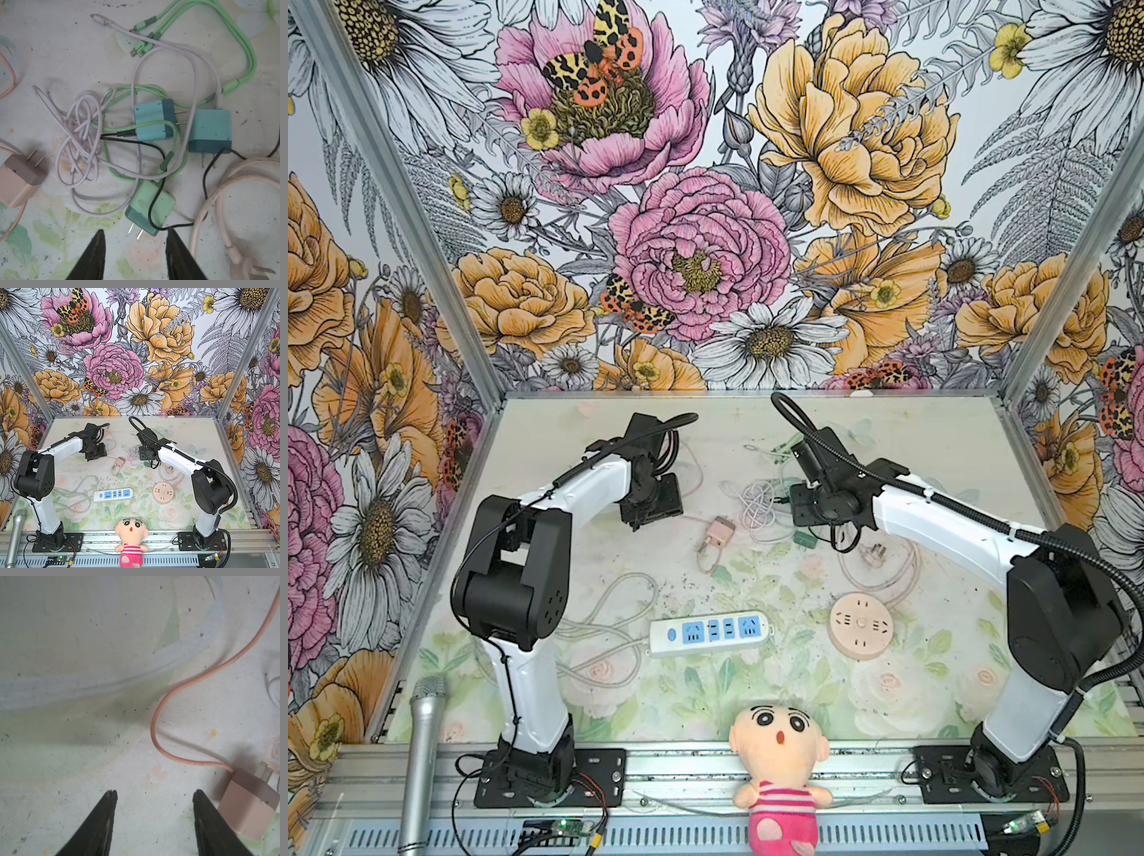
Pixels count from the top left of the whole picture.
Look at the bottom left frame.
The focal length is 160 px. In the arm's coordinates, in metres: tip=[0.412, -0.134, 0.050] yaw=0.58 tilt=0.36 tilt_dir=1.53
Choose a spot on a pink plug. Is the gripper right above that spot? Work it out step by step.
Pink plug: pixel (249, 808)
Where the gripper would land: (143, 766)
Gap right in the picture ≈ 0.084 m
Gap up in the picture ≈ -0.031 m
Picture right, in the arm's axes = (cos(yaw), sin(yaw)) = (cos(0.58), sin(0.58)) = (0.836, 0.548)
Picture up, in the arm's axes = (-sin(yaw), cos(yaw)) = (-0.548, 0.836)
Move = gap right · picture right + gap up · picture up = 0.084 · (0.836, 0.548) + (-0.031) · (-0.548, 0.836) = (0.087, 0.020) m
Goal = tip + move = (0.412, -0.134) + (0.087, 0.020) = (0.499, -0.114) m
Distance to move = √(0.087² + 0.020²) = 0.089 m
Lined up (within 0.02 m)? 0.089 ≥ 0.02, so no
